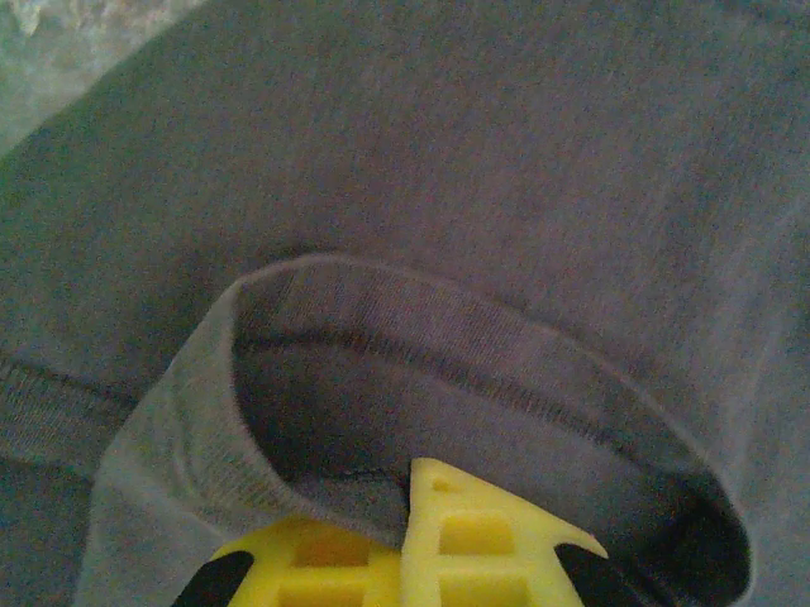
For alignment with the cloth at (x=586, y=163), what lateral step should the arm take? Right 4.3cm.
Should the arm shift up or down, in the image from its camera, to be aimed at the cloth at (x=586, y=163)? Up.
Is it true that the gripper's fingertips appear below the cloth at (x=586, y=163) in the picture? Yes.
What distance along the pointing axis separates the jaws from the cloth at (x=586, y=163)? 5.4cm.
